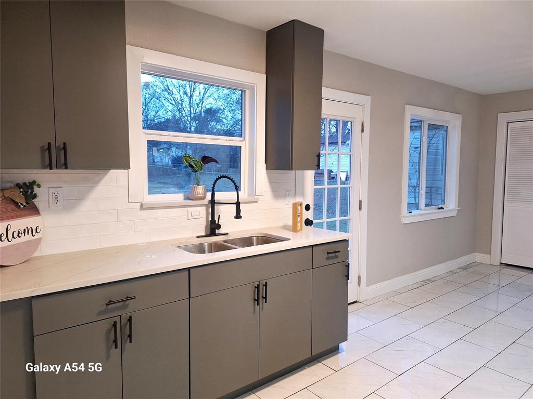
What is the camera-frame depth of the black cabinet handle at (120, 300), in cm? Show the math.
Opposite edges: (105, 303), (135, 296)
Actual size parallel to the image plane: about 14.6 cm
Size in pixels = sqrt((135 - 105)^2 + (303 - 296)^2) = 31 px
Focal length: about 350 px
Distance from the camera = focal length * actual size / size in pixels = 350 * 14.6 / 31 = 164.8 cm
